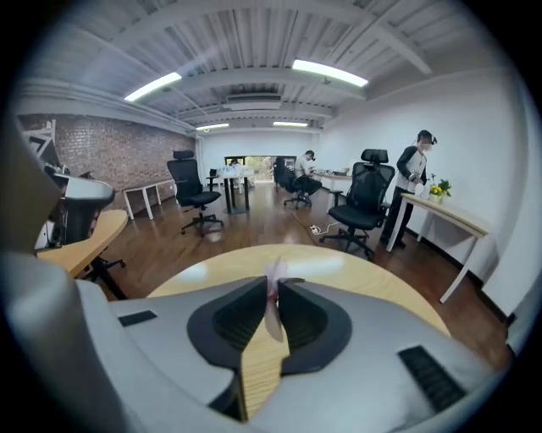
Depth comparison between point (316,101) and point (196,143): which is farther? Point (196,143) is more distant.
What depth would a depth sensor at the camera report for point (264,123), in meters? 4.41 m, roughly.
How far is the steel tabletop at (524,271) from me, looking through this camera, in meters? I can't find the steel tabletop in this picture.
